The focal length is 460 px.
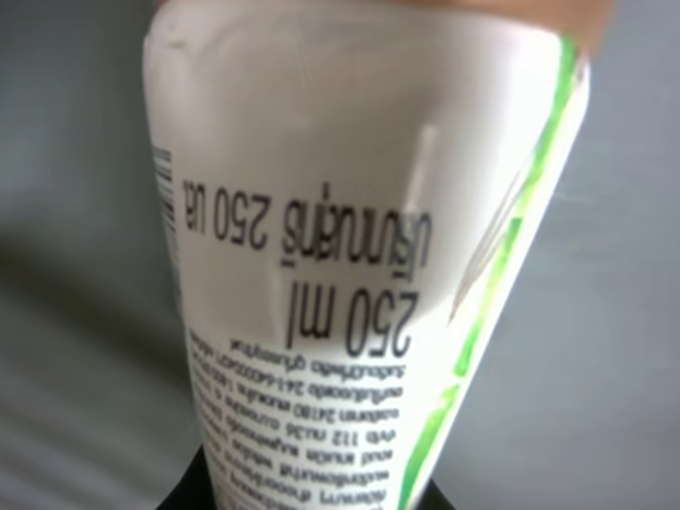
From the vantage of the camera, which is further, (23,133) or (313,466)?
(23,133)

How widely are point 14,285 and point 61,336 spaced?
0.79 inches

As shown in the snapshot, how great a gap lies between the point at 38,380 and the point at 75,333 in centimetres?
2.2

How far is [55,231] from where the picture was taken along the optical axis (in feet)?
0.398

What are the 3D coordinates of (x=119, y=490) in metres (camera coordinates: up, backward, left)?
(-0.080, -0.149, 0.075)

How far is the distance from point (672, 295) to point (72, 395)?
0.553 ft

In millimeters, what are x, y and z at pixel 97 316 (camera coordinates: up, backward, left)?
(-18, -130, 72)

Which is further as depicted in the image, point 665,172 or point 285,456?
point 665,172

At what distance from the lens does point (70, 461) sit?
144 mm

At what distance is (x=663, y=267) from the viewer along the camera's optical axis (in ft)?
0.378

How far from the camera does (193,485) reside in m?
0.060

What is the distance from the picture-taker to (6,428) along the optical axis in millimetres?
140

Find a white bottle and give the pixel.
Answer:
(323, 242)

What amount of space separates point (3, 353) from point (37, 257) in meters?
0.036

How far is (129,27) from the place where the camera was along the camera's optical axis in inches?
4.22

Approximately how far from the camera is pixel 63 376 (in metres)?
0.135

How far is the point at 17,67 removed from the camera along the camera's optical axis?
0.108 m

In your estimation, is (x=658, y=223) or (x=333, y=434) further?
(x=658, y=223)
